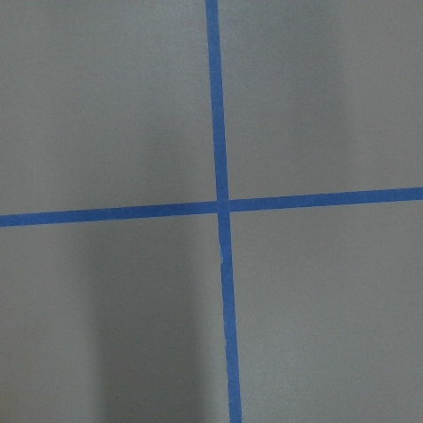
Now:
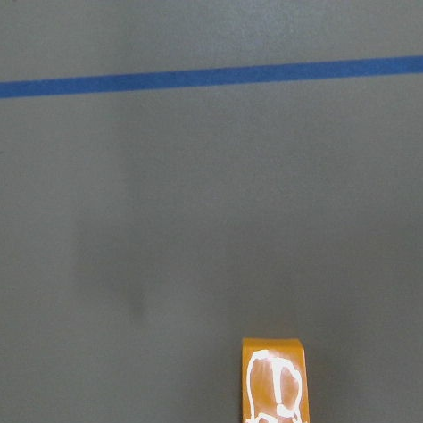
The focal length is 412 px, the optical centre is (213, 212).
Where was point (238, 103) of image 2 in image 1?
out of view
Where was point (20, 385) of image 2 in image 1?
out of view
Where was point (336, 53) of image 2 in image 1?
[4, 211]
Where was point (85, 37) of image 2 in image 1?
out of view
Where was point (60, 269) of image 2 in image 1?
out of view
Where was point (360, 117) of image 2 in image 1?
[18, 253]
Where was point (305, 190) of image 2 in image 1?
out of view
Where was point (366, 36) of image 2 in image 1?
[22, 199]
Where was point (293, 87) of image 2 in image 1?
out of view
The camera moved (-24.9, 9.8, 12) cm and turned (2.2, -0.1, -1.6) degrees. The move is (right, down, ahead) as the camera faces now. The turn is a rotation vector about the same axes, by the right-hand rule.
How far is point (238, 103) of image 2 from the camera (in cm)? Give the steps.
Same point in image 1: out of view, so can't triangulate
Depth by eye ≈ 23.7 cm
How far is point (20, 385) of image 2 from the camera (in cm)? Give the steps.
Same point in image 1: out of view, so can't triangulate
Depth by eye ≈ 23.6 cm
